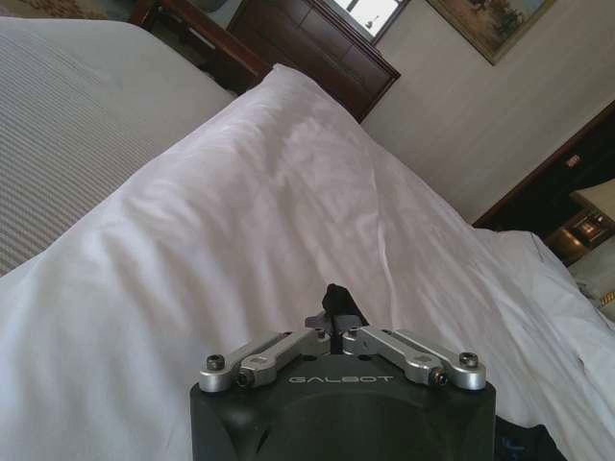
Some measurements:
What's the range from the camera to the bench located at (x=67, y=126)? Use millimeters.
612mm
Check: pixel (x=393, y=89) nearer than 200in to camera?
yes
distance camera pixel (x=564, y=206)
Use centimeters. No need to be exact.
326cm
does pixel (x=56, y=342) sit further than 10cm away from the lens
yes
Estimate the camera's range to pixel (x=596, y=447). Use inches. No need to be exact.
23in
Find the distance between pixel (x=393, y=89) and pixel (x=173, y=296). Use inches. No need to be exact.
128in
